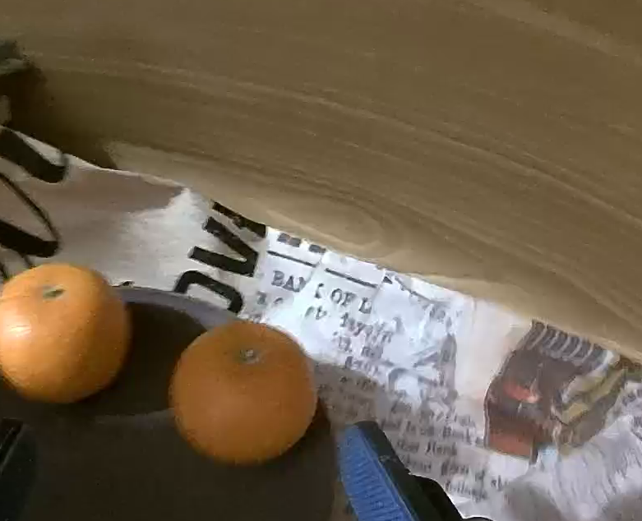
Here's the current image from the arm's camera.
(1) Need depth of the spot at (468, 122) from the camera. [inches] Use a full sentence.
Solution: From where the picture was taken, the spot at (468, 122) is about 9.6 inches away.
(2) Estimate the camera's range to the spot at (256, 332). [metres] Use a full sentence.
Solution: The distance from the camera to the spot at (256, 332) is 0.215 metres.
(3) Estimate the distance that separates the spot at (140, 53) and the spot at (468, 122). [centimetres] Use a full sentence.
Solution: The distance from the spot at (140, 53) to the spot at (468, 122) is 18.0 centimetres.
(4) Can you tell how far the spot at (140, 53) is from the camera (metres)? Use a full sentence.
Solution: The spot at (140, 53) has a depth from the camera of 0.257 metres.
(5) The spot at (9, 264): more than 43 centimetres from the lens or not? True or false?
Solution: False.
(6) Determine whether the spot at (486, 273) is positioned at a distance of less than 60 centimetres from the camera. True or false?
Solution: True.
